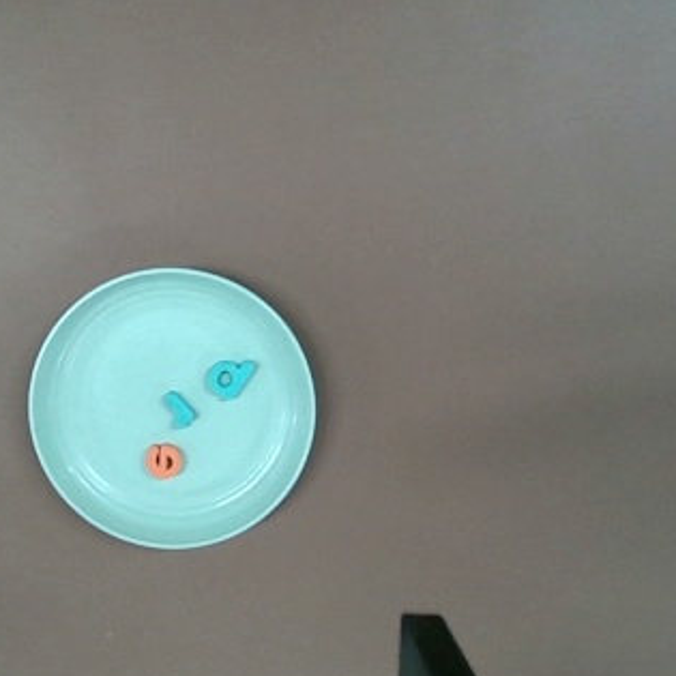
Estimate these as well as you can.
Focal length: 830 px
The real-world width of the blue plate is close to 20 cm.
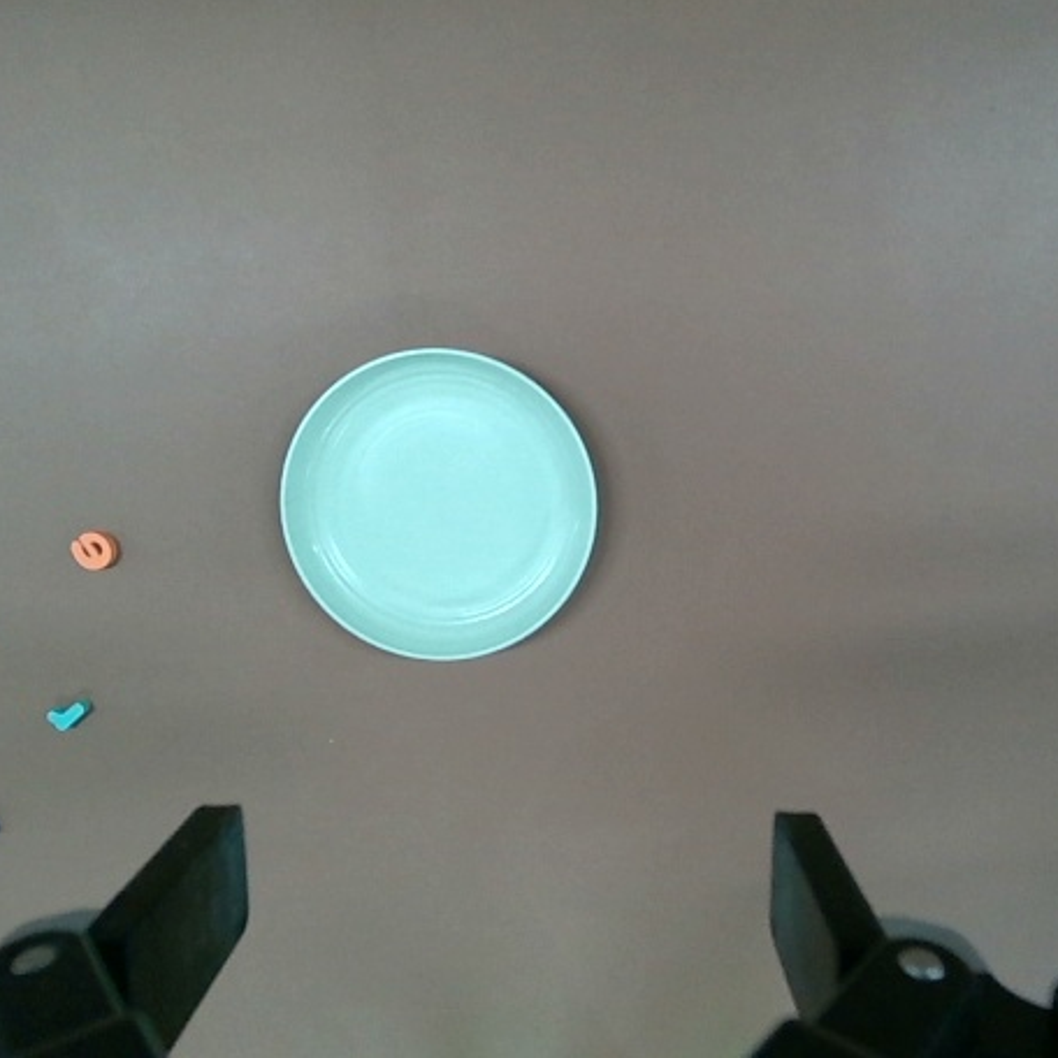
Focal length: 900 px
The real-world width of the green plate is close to 20 cm.
